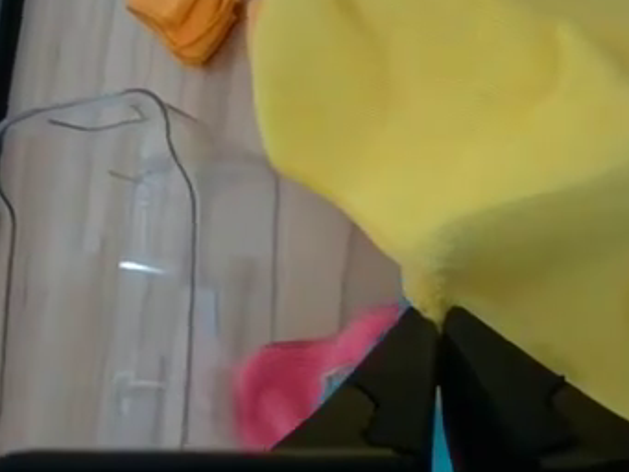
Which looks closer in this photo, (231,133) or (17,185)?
(231,133)

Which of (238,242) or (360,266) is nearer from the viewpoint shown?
(360,266)

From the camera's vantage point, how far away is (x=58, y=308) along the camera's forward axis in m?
0.522

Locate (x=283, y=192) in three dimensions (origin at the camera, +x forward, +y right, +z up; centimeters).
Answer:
(41.0, -2.0, 2.9)

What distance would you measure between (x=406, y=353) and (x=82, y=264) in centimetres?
47.5

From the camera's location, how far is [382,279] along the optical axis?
36.2 centimetres

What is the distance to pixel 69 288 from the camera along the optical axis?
518 mm

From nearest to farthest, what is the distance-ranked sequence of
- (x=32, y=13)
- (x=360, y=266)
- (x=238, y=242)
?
1. (x=360, y=266)
2. (x=238, y=242)
3. (x=32, y=13)

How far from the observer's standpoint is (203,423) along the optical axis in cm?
42.4

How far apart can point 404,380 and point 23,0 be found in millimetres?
658

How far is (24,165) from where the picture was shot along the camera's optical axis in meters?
0.572

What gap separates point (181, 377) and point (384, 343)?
37.8cm

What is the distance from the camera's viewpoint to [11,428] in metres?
0.536

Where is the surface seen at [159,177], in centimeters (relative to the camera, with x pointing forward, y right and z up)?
(47.6, -11.7, 4.5)

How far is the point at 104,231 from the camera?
503 millimetres

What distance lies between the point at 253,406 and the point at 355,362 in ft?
0.210

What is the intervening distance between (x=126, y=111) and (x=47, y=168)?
0.103m

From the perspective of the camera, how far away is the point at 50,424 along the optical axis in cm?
51.0

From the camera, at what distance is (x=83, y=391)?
49.3 centimetres

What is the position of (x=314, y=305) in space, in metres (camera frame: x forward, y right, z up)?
(0.386, 0.001, -0.044)

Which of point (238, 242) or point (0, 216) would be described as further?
point (0, 216)

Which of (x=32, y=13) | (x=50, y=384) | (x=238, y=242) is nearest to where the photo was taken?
(x=238, y=242)

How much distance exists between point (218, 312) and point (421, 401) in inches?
14.58
